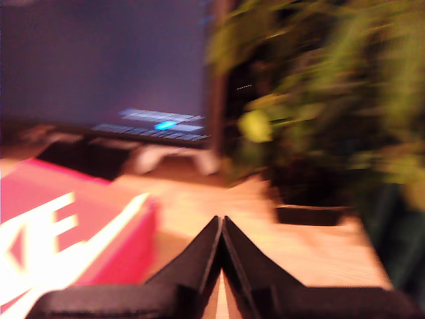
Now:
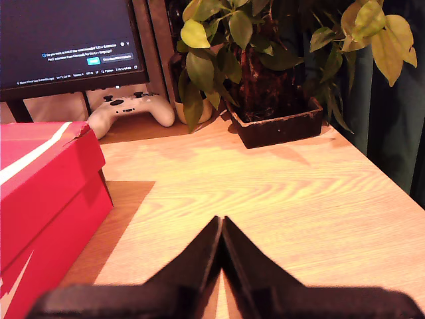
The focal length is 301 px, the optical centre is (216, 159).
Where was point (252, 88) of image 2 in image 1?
[292, 168]
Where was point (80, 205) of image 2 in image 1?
[139, 264]
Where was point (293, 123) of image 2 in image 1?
[319, 212]
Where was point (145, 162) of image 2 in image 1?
[186, 212]
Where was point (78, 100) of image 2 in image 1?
hidden
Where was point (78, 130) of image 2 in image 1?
[152, 206]
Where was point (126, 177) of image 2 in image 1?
[169, 224]
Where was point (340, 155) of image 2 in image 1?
[354, 254]
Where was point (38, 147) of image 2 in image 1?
[121, 217]
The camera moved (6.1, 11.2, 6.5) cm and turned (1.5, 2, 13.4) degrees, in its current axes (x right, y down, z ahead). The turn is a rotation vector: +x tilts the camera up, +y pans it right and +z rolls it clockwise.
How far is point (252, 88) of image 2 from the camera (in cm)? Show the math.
In image 1: (292, 168)
Lens distortion: small
With the camera's turn undone = (292, 168) rotated by (-1.5, -2, -13.4) degrees = (282, 159)
Parallax in y = 159 − 88 = 71 px
Pixels from centre = 159 − 159 = 0 px
Depth = (focal length × move down − pixels from centre × move ahead) ÷ parallax = (301 × 11.2 − 0 × 6.5) ÷ 71 = (3371.2 − 0) ÷ 71 = 3371.2 ÷ 71 = 47.5 cm
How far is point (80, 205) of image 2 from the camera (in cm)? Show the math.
In image 1: (139, 264)
Lens distortion: small
With the camera's turn undone = (139, 264) rotated by (-1.5, -2, -13.4) degrees = (155, 290)
Parallax in y = 290 − 205 = 85 px
Pixels from centre = 290 − 159 = 131 px
Depth = (focal length × move down − pixels from centre × move ahead) ÷ parallax = (301 × 11.2 − 131 × 6.5) ÷ 85 = (3371.2 − 851.5) ÷ 85 = 2519.7 ÷ 85 = 29.6 cm
